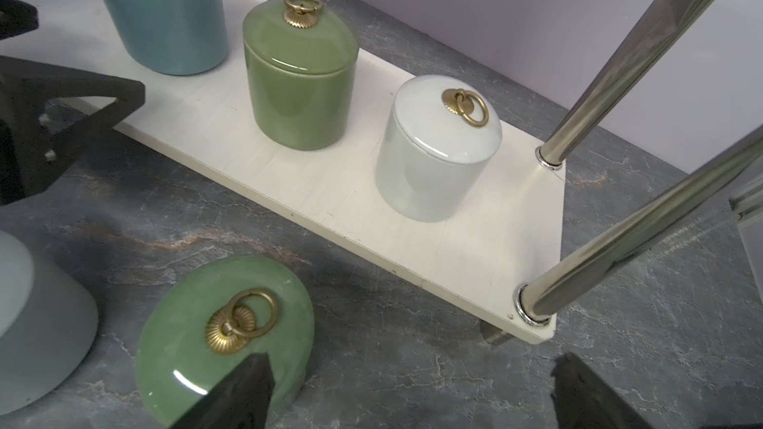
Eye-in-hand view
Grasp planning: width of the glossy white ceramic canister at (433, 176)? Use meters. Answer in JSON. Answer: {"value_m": 0.067}
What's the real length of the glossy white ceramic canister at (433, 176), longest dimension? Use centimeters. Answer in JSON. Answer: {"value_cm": 9.7}
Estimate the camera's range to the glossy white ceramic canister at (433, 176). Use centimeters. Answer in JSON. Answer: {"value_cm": 21.1}
